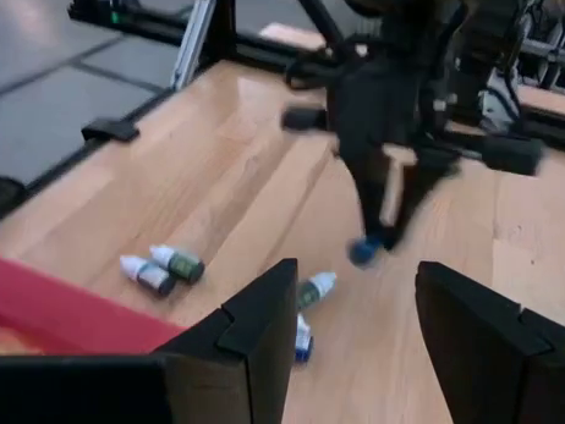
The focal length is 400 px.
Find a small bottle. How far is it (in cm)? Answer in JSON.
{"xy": [146, 273], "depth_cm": 29.9}
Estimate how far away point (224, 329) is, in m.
0.066
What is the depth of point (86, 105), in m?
1.891
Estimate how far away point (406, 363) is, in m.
0.286
